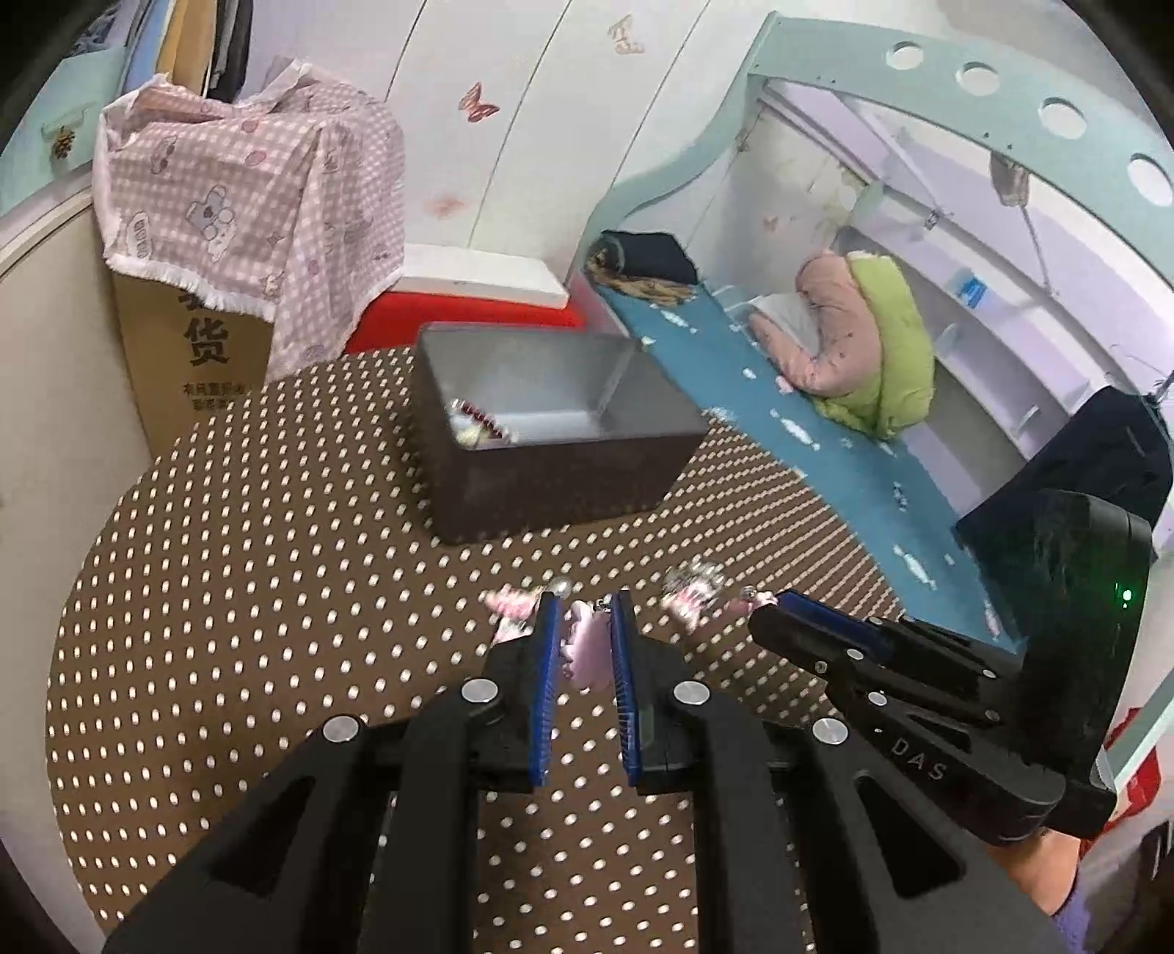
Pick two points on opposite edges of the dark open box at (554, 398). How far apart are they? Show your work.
Real size ≈ 11.8 cm
Opposite edges: (542, 327), (575, 524)
Size in pixels = √((575 − 542)² + (524 − 327)²) = 200 px
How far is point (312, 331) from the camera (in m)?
0.600
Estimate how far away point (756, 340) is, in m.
1.533
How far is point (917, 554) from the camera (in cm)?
99.7
